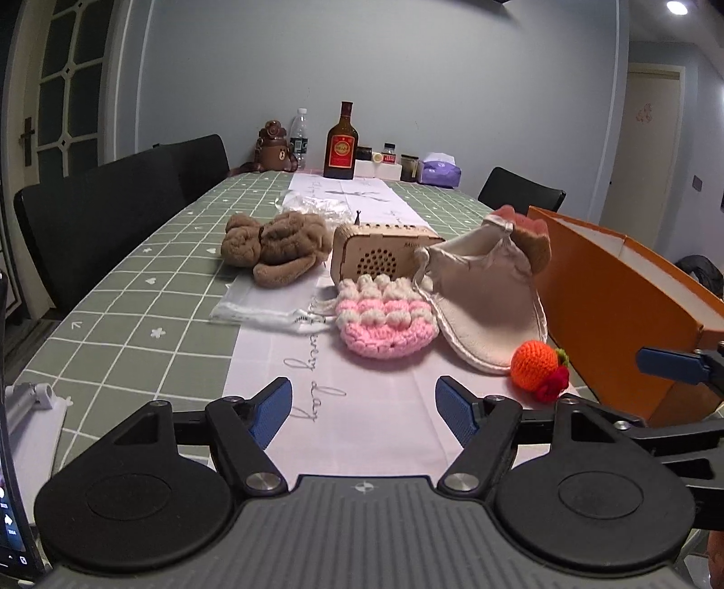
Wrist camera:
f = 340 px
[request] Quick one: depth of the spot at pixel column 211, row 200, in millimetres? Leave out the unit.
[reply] 636
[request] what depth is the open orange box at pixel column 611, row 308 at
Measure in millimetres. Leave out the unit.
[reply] 246
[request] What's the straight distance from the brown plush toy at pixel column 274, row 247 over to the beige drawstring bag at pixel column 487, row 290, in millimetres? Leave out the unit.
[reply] 226
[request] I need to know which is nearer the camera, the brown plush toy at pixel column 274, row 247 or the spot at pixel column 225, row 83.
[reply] brown plush toy at pixel column 274, row 247
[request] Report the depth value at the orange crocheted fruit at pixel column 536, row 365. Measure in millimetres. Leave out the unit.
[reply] 236
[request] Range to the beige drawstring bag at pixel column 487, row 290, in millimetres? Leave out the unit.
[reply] 314
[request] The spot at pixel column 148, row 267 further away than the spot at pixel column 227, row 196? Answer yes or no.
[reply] No.
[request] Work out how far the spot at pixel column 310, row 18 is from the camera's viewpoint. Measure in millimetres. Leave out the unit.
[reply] 856
